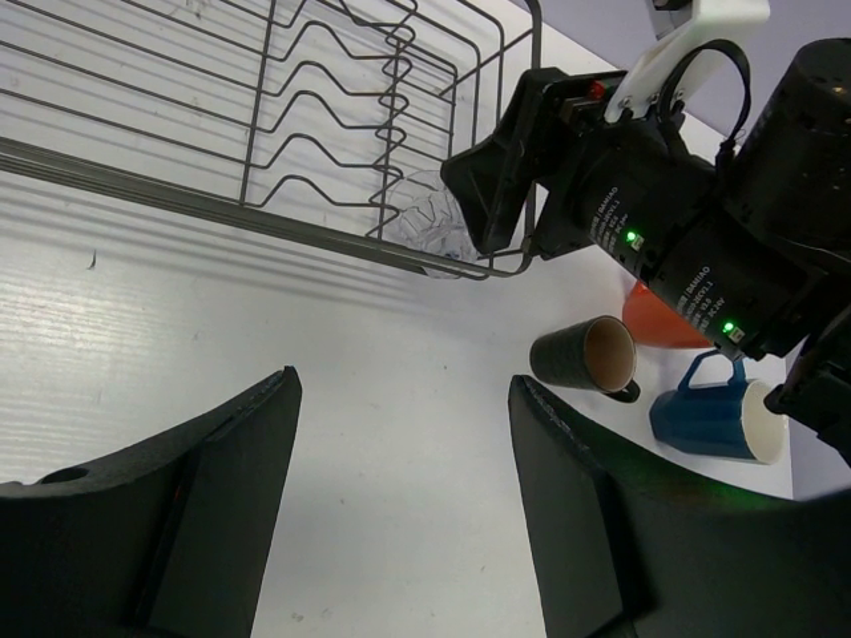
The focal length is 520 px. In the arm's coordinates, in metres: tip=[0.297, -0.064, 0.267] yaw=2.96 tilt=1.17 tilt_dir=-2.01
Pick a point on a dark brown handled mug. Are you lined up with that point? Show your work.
Dark brown handled mug: pixel (592, 356)
Spot straight below the gripper: (225, 411)
Gap right in the image ≈ 0.315 m
Gap up in the image ≈ 0.061 m
Image right, in the arm's axes = (cos(yaw), sin(yaw)) = (cos(2.96), sin(2.96)) = (-0.984, 0.181)
Image up, in the arm's axes = (-sin(yaw), cos(yaw)) = (-0.181, -0.984)
Move = gap right * image right + gap up * image up = 0.315 * (-0.984, 0.181) + 0.061 * (-0.181, -0.984) = (-0.321, -0.003) m
Goal = tip + move = (0.297, -0.064) + (-0.321, -0.003) = (-0.024, -0.067) m
Length of the move = sqrt((-0.321)^2 + (-0.003)^2) = 0.321 m
Lined up (within 0.02 m)? 0.321 >= 0.02, so no
